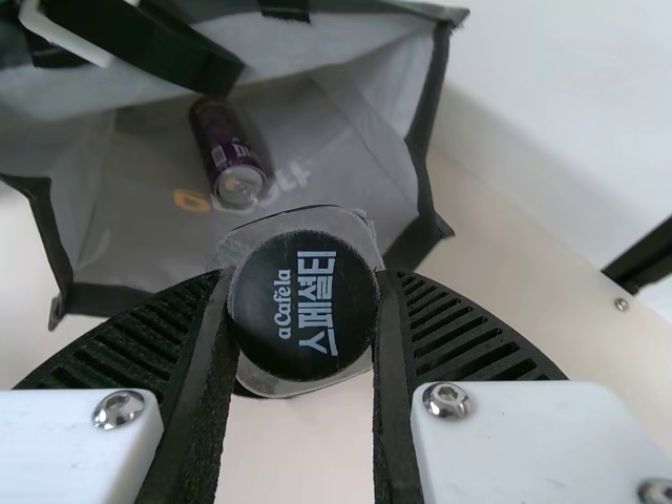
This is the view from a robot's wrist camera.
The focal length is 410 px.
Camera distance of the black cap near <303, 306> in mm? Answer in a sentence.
I'd estimate 98 mm.

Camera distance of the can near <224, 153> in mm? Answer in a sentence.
I'd estimate 422 mm.

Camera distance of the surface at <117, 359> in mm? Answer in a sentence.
I'd estimate 80 mm.

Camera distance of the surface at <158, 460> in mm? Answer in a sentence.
I'd estimate 61 mm.

